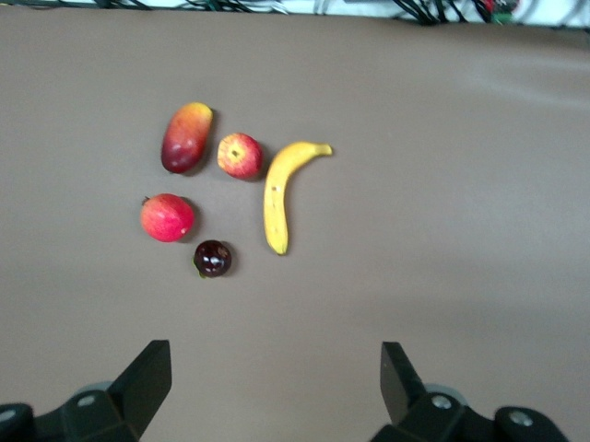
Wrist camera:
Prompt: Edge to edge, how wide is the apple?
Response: Approx. 67 mm.

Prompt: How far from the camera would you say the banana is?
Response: Approx. 565 mm.

